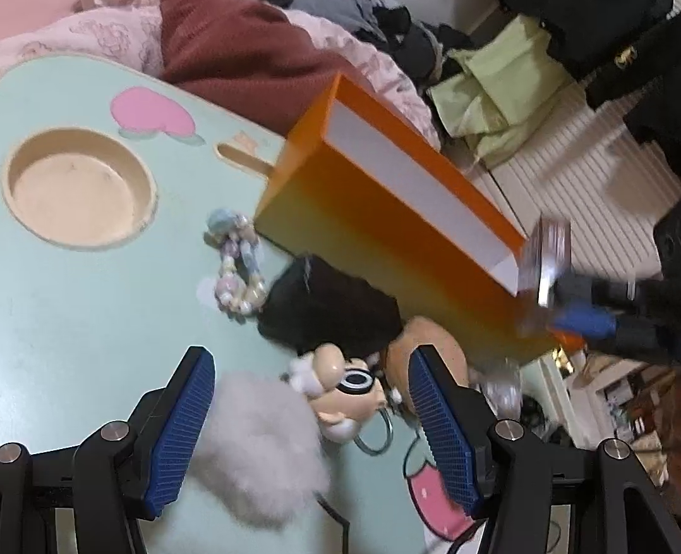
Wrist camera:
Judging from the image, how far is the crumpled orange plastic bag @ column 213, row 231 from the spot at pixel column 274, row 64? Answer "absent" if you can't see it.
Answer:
absent
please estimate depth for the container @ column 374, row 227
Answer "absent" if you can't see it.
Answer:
19.3 centimetres
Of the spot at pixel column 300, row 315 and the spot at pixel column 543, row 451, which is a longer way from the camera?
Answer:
the spot at pixel column 300, row 315
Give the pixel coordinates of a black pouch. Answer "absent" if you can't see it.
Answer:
column 330, row 310
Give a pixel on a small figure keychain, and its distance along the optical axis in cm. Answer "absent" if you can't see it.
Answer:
column 343, row 387, 14.3 centimetres
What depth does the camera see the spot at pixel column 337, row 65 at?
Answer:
32.3 centimetres
